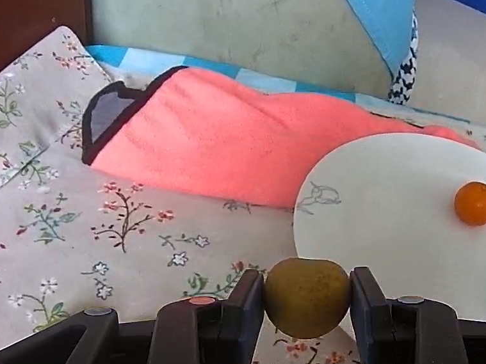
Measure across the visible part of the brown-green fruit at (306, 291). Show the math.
Actual size ≈ 2.4 cm
Edge pixels: (303, 338), (309, 259)
Size in the image = √((309 - 303)² + (338 - 259)²) = 79 px
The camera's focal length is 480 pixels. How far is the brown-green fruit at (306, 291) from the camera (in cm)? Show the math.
Distance = focal length · actual size / size in the image = 480 · 2.4 / 79 = 14.6 cm
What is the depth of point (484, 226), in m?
0.318
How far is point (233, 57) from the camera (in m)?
0.459
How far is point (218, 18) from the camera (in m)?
0.436
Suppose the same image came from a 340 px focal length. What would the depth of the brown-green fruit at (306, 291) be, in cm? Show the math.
Distance = focal length · actual size / size in the image = 340 · 2.4 / 79 = 10.3 cm
